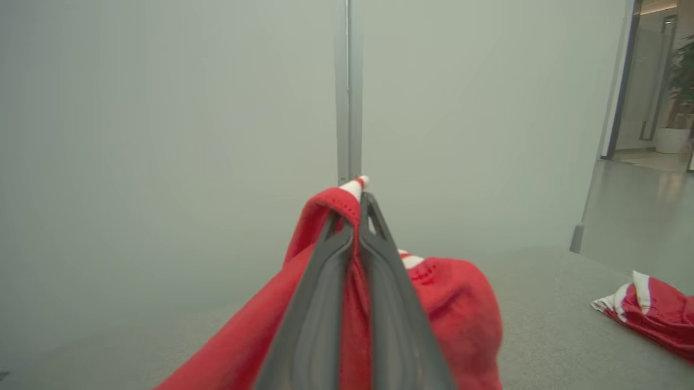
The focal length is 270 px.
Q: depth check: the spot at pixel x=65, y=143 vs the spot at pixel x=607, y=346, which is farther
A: Depth comparison of the spot at pixel x=65, y=143 and the spot at pixel x=607, y=346: the farther is the spot at pixel x=65, y=143.
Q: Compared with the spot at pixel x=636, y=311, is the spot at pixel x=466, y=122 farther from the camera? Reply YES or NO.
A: YES
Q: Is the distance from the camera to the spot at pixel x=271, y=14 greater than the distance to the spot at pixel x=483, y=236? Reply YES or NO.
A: NO
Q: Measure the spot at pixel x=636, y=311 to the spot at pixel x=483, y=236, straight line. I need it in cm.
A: The distance of the spot at pixel x=636, y=311 from the spot at pixel x=483, y=236 is about 57.7 centimetres.
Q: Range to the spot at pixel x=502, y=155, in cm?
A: From the lens, the spot at pixel x=502, y=155 is about 86.9 centimetres away.
